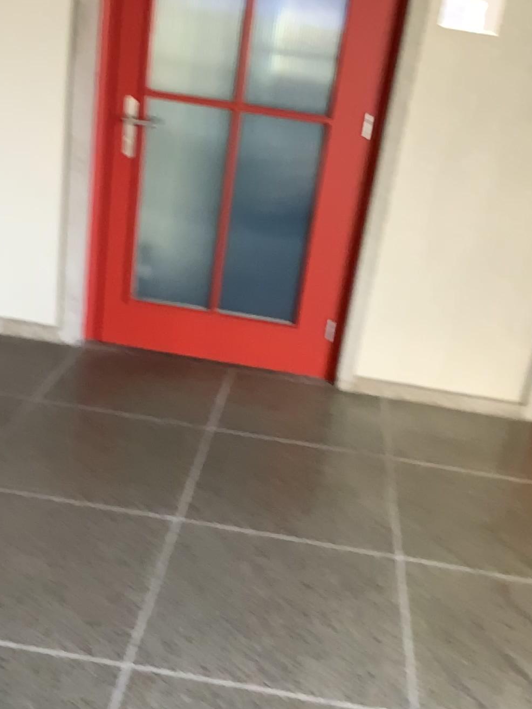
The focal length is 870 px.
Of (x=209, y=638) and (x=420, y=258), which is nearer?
(x=209, y=638)

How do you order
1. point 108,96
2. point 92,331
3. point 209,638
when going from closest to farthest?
point 209,638, point 108,96, point 92,331

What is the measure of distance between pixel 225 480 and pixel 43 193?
1.59 metres

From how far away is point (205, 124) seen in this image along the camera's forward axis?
14.0 ft

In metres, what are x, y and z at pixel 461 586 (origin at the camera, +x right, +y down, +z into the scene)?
(0.58, 0.68, 2.55)

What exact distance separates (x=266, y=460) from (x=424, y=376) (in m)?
1.03

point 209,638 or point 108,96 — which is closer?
point 209,638

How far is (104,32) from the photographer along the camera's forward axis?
349 cm

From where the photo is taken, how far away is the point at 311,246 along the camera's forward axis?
12.2 feet

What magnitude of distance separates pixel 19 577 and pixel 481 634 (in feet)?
4.11

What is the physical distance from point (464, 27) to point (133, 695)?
8.76 ft

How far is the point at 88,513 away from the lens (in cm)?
262

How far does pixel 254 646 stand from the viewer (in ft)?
7.06

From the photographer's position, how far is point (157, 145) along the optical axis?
4.47 meters

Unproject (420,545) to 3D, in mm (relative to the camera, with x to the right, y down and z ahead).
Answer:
(488, 605, 2730)

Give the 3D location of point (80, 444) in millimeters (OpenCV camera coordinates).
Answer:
(-653, 317, 3031)

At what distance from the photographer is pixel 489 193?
3.55m

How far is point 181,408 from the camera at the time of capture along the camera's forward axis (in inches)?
135

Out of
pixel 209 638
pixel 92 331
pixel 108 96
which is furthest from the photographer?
pixel 92 331

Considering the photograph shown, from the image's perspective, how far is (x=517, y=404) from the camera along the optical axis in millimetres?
3824

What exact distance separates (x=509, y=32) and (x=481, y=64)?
0.15m

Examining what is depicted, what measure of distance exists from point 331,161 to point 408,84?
41 centimetres

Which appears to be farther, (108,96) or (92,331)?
(92,331)
